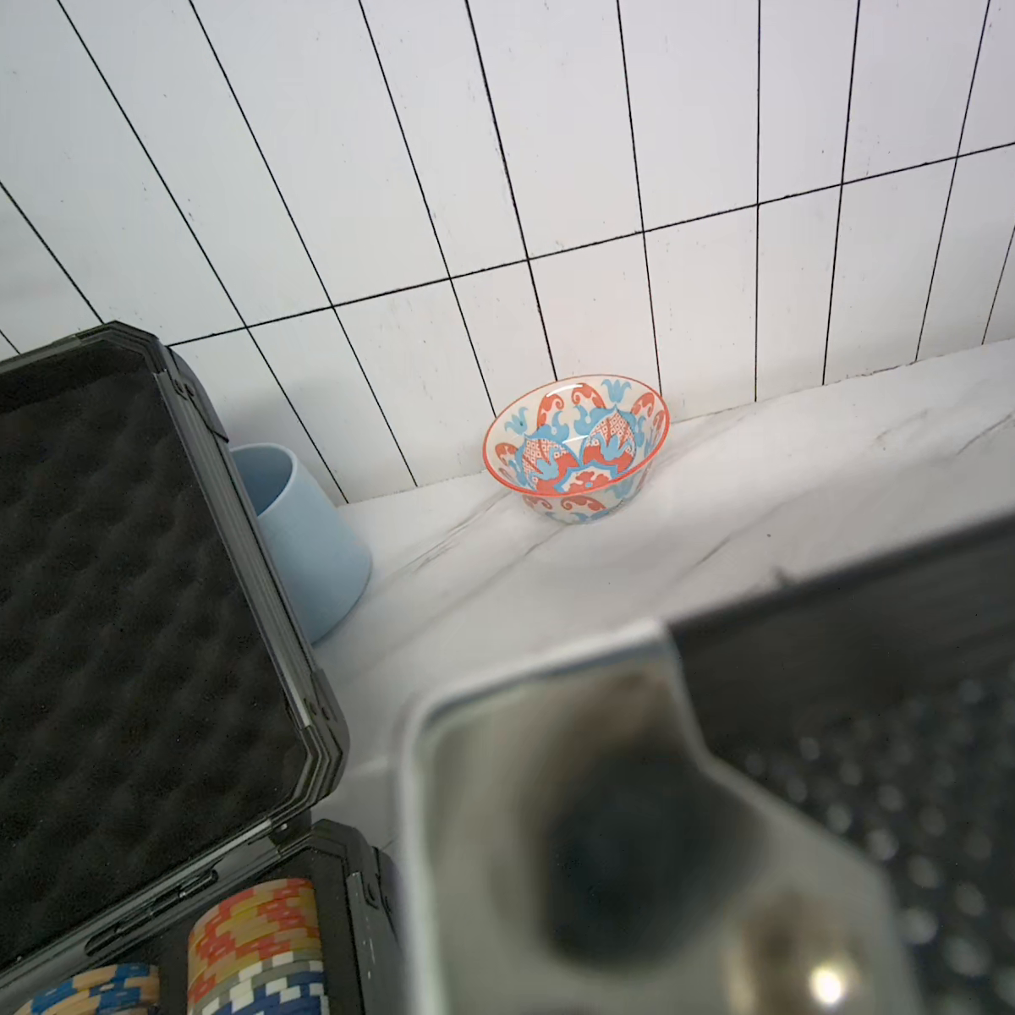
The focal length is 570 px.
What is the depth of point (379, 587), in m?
0.352
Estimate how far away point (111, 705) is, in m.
0.217
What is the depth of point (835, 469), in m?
0.360
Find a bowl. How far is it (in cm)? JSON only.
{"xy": [574, 453], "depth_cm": 39.0}
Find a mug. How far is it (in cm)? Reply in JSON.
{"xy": [309, 534], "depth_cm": 33.6}
